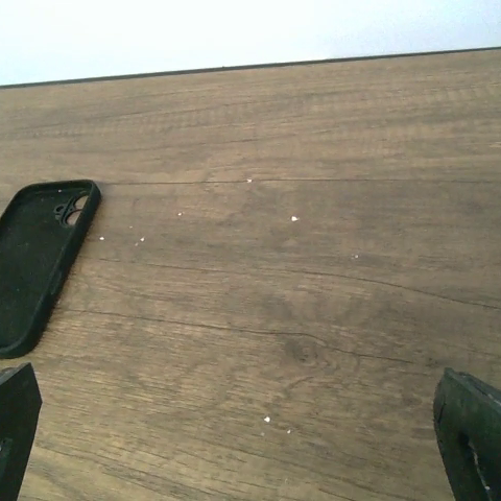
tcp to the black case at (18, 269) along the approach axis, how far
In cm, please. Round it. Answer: 19 cm.
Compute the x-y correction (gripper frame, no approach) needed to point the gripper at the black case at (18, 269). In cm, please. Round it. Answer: Left 16 cm / down 7 cm.
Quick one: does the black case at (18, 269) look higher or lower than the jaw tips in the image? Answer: Higher.
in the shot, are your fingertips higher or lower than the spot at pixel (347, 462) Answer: Higher.
